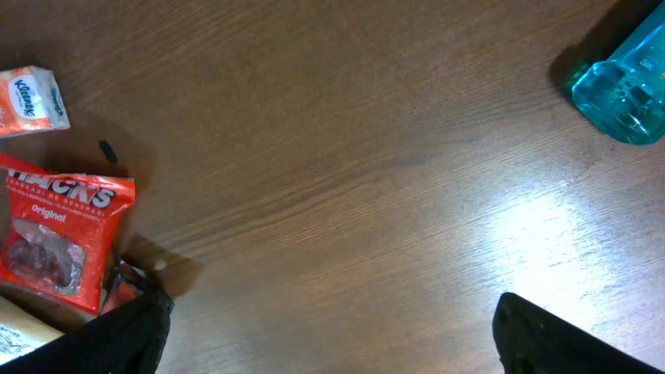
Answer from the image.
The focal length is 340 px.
What depth does the camera see pixel [595, 51] at?
A: 28.3cm
B: 48.6cm
C: 83.3cm
A
What depth does the camera see pixel [238, 349] at?
A: 23.2cm
B: 61.5cm
C: 37.7cm
C
What depth does the camera see pixel [525, 88] at?
A: 29.3cm
B: 15.7cm
C: 8.4cm
A
What depth does the camera see pixel [248, 225] at?
A: 33.8cm
B: 58.5cm
A
What depth does the camera see pixel [56, 222] at?
A: 30.6cm
B: 77.5cm
C: 48.7cm
A
What depth does the camera see pixel [20, 129] at?
A: 48.4cm
B: 29.3cm
C: 17.7cm
B
What is the depth value of pixel [567, 162]?
A: 16.6cm
B: 30.8cm
B
what's the real distance pixel [238, 349] to pixel [248, 225]
A: 15.1cm
B: 8.1cm
C: 4.3cm
D: 28.2cm
A
